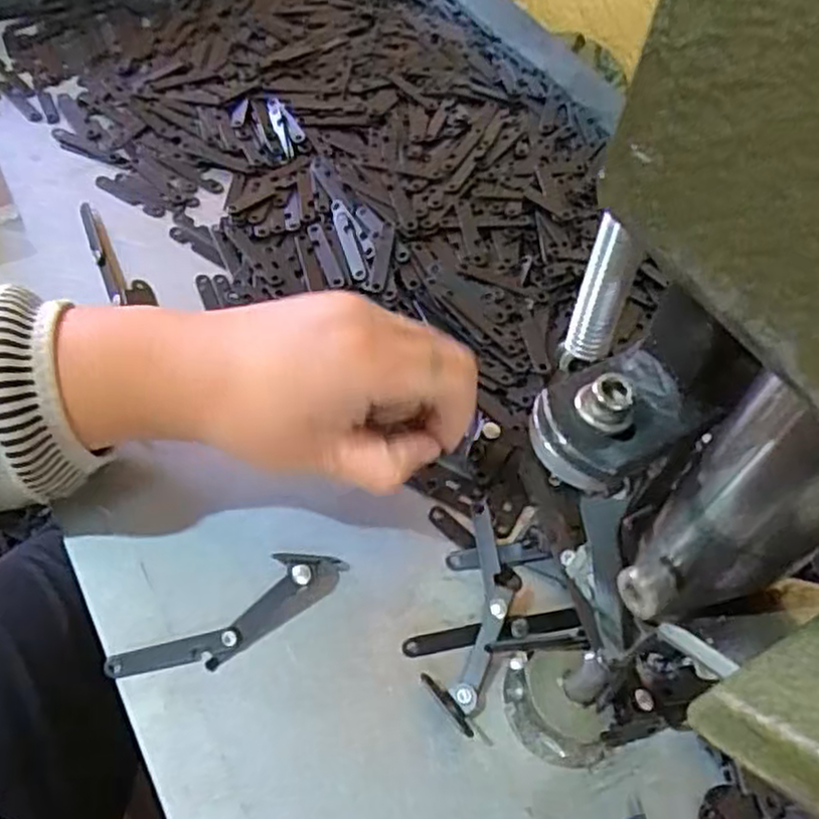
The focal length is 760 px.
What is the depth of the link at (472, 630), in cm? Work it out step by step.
Edge pixels: (401, 648), (577, 616)
Physical size ~ 7.3 cm
Apparent size = sqrt((577 - 401)**2 + (648 - 616)**2) = 179 px
Depth = focal length * physical size / apparent size = 760 * 7.3 / 179 = 31.0 cm
